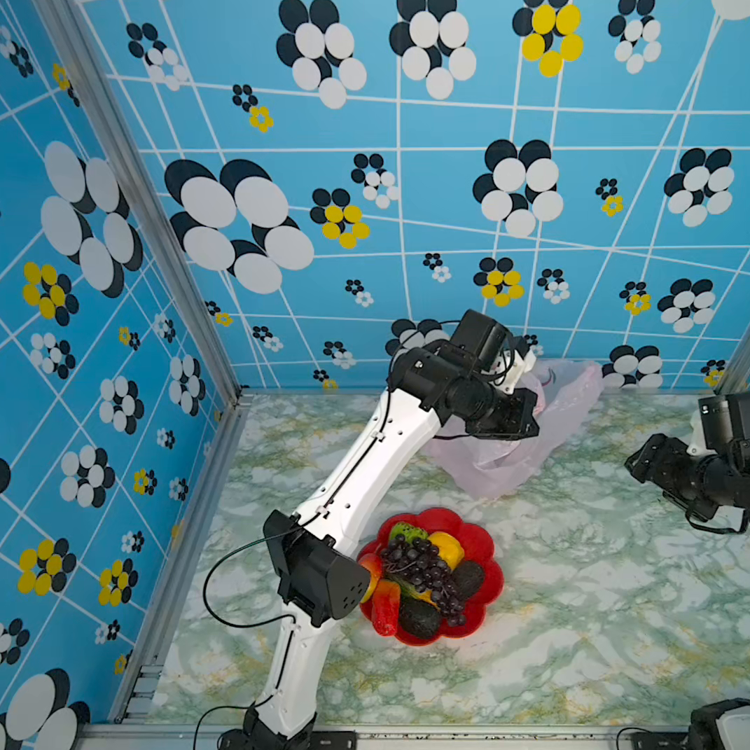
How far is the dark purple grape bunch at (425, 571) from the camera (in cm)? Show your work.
Edges: (388, 542), (462, 600)
Physical size ~ 15.5 cm
Size in the image = sqrt((462 - 388)**2 + (600 - 542)**2) = 94 px
Focal length ~ 520 px
Distance = focal length * physical size / size in the image = 520 * 15.5 / 94 = 85.7 cm
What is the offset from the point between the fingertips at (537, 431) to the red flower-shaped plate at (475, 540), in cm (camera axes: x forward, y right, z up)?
15.3, -8.6, -19.7
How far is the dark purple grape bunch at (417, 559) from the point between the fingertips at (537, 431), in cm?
29.0
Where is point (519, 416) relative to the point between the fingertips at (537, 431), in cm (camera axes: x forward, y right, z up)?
-9.8, -4.1, 1.8
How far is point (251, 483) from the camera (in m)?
1.07
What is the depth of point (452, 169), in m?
0.89
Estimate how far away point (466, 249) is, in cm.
99.8
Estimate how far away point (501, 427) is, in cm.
69.9
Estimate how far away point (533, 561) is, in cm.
95.7
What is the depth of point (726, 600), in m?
0.91
